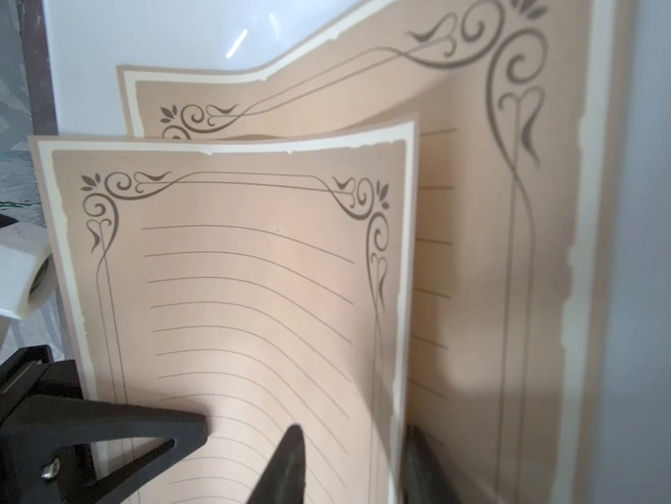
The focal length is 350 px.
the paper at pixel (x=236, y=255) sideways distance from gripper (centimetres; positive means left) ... +5.2
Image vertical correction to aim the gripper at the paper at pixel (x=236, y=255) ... up
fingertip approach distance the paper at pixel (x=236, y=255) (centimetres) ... 7.4
